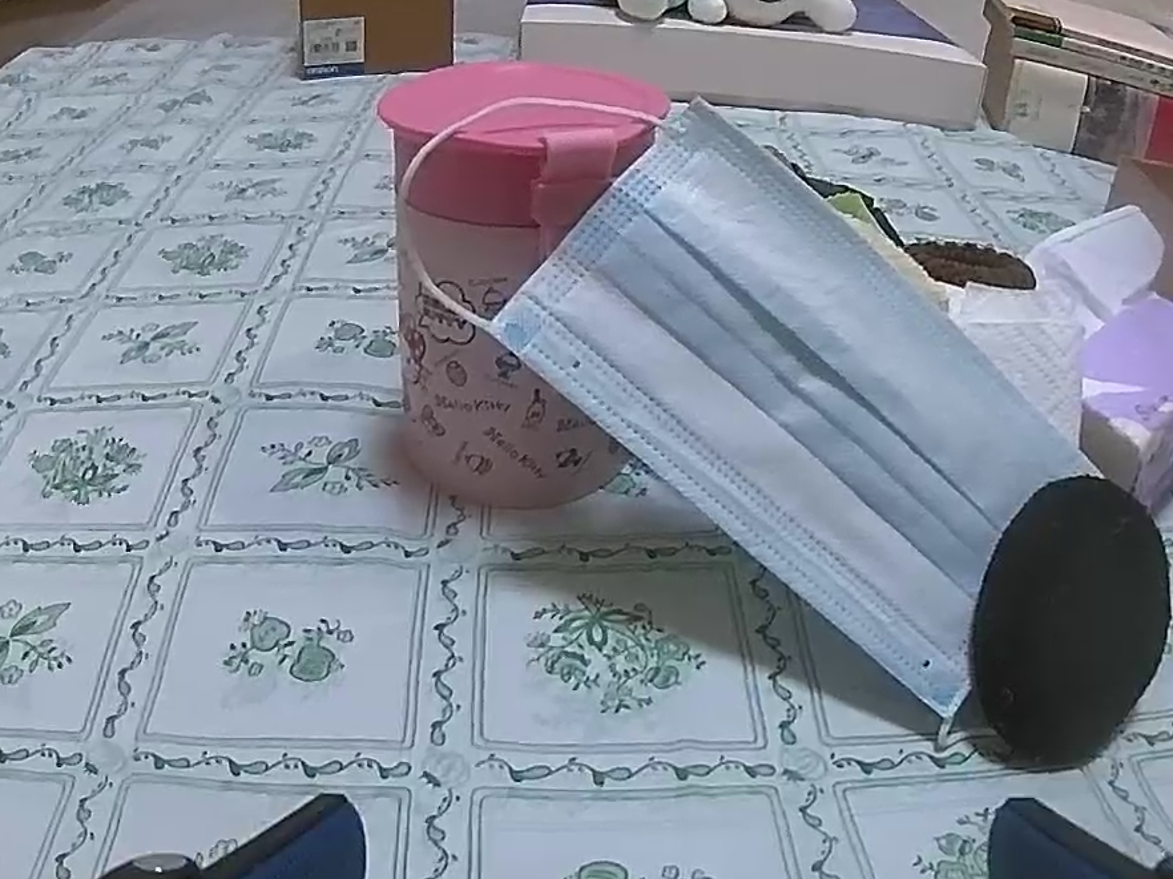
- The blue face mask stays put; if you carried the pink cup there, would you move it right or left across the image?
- Right
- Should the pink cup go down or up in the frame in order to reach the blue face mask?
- Down
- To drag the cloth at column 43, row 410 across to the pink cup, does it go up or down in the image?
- Up
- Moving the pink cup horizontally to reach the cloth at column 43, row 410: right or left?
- Left
